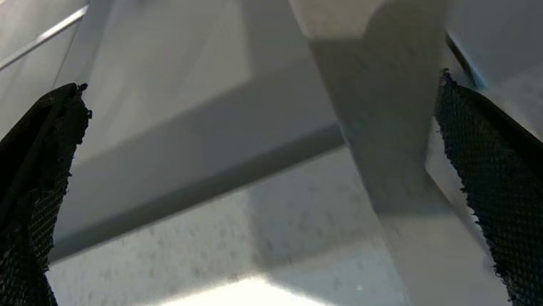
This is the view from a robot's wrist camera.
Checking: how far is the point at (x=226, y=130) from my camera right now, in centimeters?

Roughly 23.9 cm from the viewpoint.

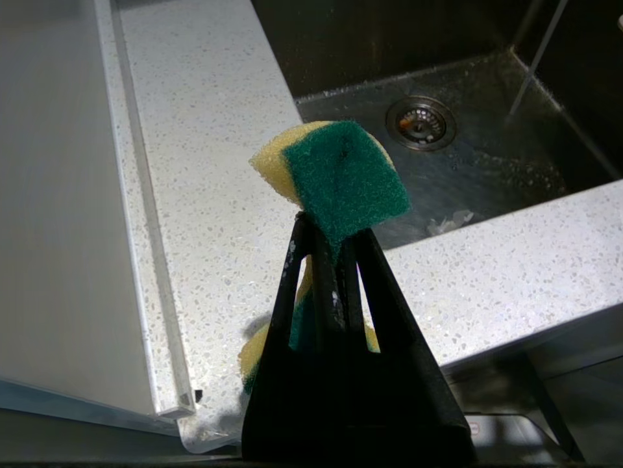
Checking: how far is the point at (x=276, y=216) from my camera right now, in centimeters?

Roughly 34.3 cm from the viewpoint.

